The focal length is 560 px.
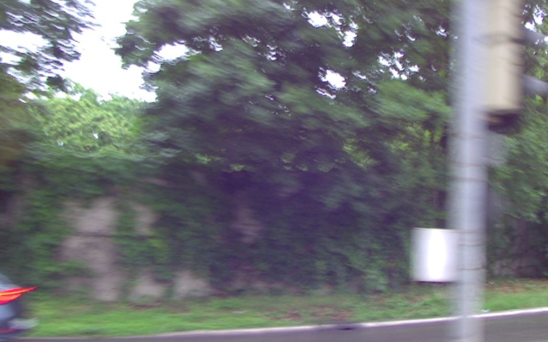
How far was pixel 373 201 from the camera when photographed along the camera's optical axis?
12354 millimetres

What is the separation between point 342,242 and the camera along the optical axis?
12.8m

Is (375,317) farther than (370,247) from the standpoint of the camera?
No

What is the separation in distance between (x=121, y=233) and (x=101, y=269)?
2.64 feet

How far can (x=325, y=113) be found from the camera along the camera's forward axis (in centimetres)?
1074

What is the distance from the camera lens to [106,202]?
11690 mm

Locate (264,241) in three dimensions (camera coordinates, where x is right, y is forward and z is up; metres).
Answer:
(-0.21, 13.10, -1.59)

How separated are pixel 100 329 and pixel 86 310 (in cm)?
127

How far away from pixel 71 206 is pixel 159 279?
2.32 m

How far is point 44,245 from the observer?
1146 centimetres

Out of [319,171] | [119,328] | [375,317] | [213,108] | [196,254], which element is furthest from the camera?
[319,171]

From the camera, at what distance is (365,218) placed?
42.7ft

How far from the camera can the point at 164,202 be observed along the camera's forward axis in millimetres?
11888

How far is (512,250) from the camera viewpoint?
62.6 ft

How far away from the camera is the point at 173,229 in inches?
475

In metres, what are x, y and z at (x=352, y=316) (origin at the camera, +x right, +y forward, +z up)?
(1.59, 11.20, -2.83)

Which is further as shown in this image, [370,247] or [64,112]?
[64,112]

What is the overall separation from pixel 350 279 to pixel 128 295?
16.8 ft

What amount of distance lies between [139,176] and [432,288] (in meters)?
8.18

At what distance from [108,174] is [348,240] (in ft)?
17.8

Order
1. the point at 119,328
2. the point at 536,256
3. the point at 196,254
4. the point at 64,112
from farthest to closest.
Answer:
the point at 64,112 → the point at 536,256 → the point at 196,254 → the point at 119,328

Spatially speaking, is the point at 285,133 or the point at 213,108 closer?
the point at 213,108

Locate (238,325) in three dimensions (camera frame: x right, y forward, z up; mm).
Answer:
(-654, 10146, -2731)
